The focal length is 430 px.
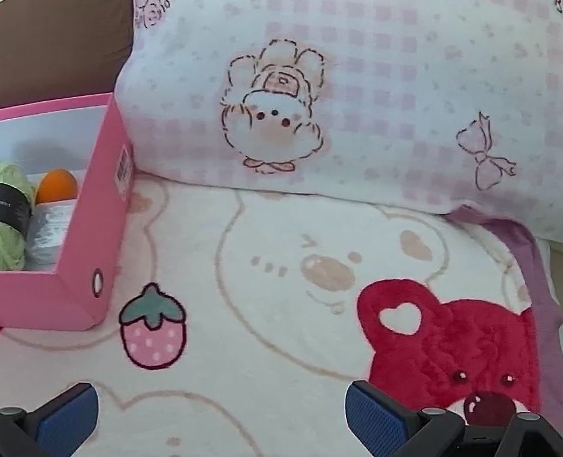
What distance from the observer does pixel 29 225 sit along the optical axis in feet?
1.192

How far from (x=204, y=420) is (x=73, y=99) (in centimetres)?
30.5

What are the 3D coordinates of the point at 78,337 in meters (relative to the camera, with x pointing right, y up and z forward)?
(-0.169, -0.089, 0.325)

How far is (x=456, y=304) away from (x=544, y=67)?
0.804 feet

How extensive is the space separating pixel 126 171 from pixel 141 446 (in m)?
0.253

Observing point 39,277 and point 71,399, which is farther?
point 39,277

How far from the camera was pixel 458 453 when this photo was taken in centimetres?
8.1

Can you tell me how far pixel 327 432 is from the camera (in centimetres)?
28.5

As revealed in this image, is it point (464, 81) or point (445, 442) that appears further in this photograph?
point (464, 81)

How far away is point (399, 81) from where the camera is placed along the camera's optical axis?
37.2 centimetres

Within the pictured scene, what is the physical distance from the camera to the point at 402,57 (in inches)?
14.36

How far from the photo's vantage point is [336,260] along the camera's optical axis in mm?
378

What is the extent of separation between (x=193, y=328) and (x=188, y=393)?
0.179 feet

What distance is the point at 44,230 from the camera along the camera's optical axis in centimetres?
36.1

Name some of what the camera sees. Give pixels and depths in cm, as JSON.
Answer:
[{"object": "orange ball", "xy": [57, 186], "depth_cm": 38.6}, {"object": "pink checked pillow", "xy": [388, 63], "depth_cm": 36.9}]

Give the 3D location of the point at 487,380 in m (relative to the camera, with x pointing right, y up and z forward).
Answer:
(0.171, -0.115, 0.308)

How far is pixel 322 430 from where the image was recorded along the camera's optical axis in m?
0.287

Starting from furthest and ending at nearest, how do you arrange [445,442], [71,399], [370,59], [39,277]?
[370,59] → [39,277] → [71,399] → [445,442]
